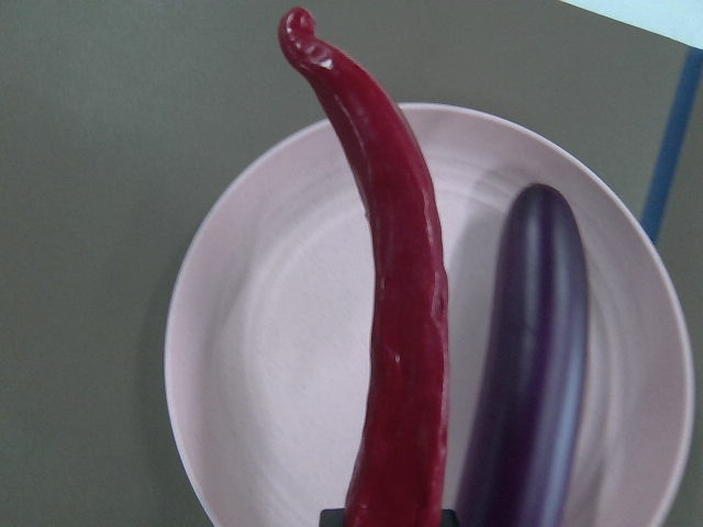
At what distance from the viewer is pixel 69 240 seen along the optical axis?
10.58 inches

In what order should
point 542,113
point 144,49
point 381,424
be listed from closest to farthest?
point 381,424 → point 542,113 → point 144,49

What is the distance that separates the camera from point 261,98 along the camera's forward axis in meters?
0.279

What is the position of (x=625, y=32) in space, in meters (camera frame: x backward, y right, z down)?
(-0.276, 0.149, -0.127)

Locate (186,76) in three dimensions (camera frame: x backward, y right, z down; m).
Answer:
(-0.285, -0.092, -0.106)

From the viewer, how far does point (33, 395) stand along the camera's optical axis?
0.834 ft

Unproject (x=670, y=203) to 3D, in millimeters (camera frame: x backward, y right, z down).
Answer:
(-257, 161, -31)

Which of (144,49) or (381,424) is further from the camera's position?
(144,49)

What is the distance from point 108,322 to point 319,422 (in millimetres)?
120

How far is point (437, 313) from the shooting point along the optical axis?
0.152 meters

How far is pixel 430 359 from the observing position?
0.475 ft

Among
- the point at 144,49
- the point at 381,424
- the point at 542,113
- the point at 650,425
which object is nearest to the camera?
the point at 381,424

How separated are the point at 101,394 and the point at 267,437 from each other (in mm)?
90

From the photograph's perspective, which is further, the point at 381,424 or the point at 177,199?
the point at 177,199

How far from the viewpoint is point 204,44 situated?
28.8 centimetres

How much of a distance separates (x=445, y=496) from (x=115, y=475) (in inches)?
6.17

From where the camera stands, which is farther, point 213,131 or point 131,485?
point 213,131

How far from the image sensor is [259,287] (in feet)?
0.797

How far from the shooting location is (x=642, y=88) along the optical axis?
27.0 centimetres

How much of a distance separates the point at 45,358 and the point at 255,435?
0.119 m

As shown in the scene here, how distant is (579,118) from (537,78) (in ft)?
0.101

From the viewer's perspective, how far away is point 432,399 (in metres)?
0.142

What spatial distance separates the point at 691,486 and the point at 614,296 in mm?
91
